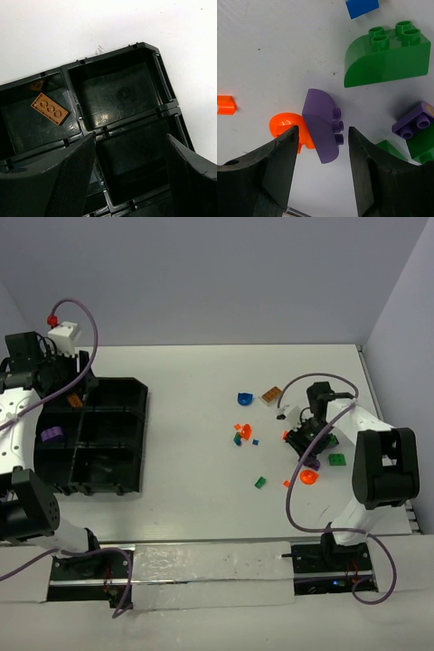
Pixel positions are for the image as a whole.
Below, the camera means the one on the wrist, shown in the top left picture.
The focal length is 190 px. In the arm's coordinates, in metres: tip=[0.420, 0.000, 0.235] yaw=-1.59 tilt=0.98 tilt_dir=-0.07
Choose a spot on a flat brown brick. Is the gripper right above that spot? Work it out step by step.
Flat brown brick: at (49, 109)
Where the gripper would land: (126, 134)
Error right in the picture ≈ -0.147 m
Error up in the picture ≈ 0.046 m
Picture right, in the arm's axes = (cos(yaw), sin(yaw)) = (cos(-1.59), sin(-1.59)) = (-0.019, -1.000)
Picture up, in the arm's axes = (-sin(yaw), cos(yaw)) = (1.000, -0.019)
Move = error right × picture right + error up × picture up = -0.147 × (-0.019, -1.000) + 0.046 × (1.000, -0.019) = (0.049, 0.146) m
Target = tip + move = (0.420, 0.000) + (0.049, 0.146) = (0.469, 0.146) m
Distance to move = √(0.049² + 0.146²) = 0.154 m
Lined up (within 0.02 m)? 0.154 ≥ 0.02, so no
